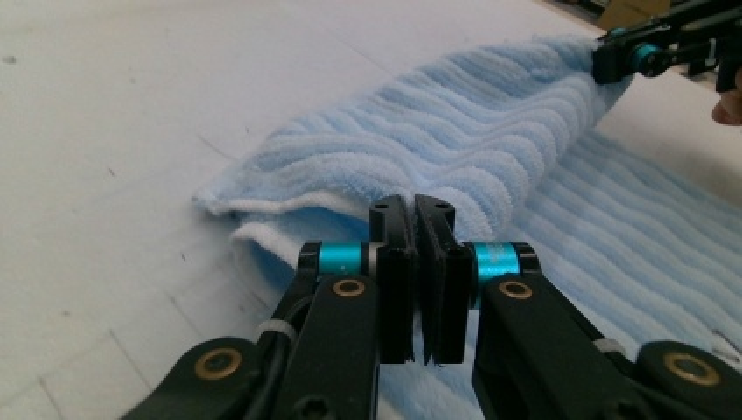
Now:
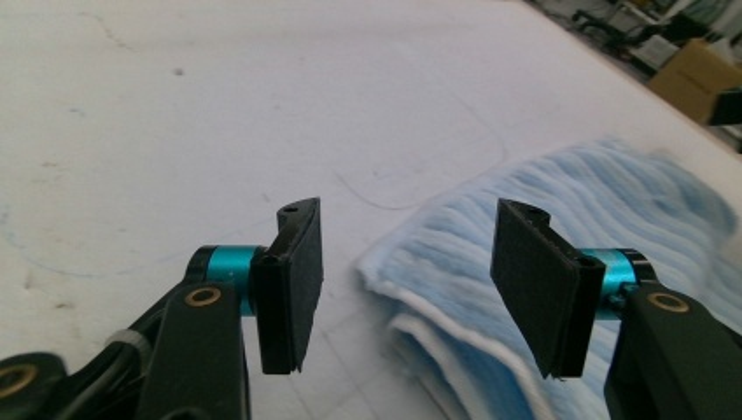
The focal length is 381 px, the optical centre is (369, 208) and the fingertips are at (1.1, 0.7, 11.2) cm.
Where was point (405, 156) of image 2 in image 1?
[283, 109]
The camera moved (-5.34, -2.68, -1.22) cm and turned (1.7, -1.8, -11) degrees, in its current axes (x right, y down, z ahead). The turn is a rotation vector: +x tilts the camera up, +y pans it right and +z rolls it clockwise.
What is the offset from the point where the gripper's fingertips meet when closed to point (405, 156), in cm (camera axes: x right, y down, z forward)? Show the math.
In image 1: (283, 109)
Lens distortion: small
Corrected for the turn = (283, 109) rotated by (-1.7, 1.8, 11) degrees = (315, 108)
Parallax in x = 315 - 405 = -90 px
Pixels from centre = 315 - 369 = -54 px
Depth = (focal length × move right - pixels from centre × move ahead) / parallax = (381 × (-5.34) - (-54) × (-1.22)) / (-90) = (-2034.54 - 65.88) / (-90) = -2100.42 / (-90) = 23.3 cm
Right of the camera = (x - centre x) × depth / focal length = (405 - 369) × 23.3 / 381 = 2.2 cm
Down from the camera = (y - centre y) × depth / focal length = (156 - 208) × 23.3 / 381 = -3.2 cm
From the fingertips = (right, down, depth) - fingertips = (2.2, -3.2, 23.3) - (1.1, 0.7, 11.2) = (1.1, -3.9, 12.1) cm
Would the fingertips close on that exact spot? no
